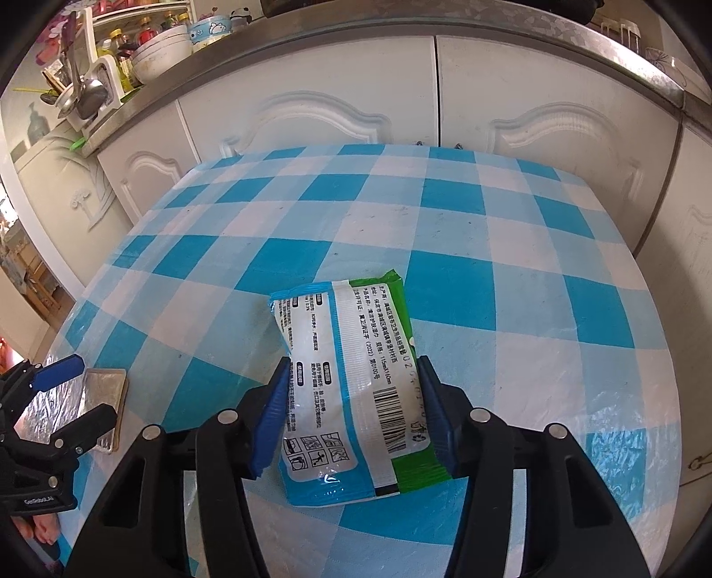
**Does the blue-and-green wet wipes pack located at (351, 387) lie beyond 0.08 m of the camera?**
yes

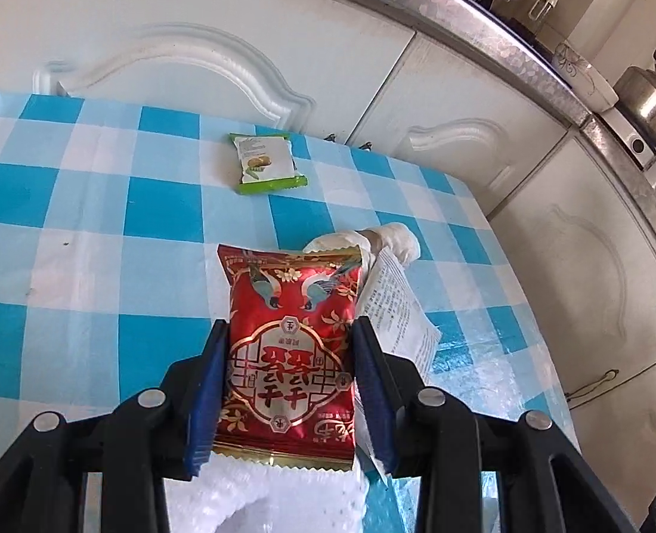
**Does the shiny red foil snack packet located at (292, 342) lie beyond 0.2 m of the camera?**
no

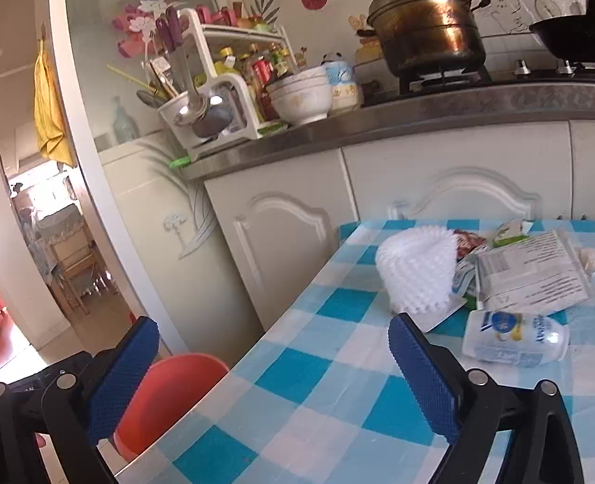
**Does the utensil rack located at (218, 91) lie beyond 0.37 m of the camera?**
yes

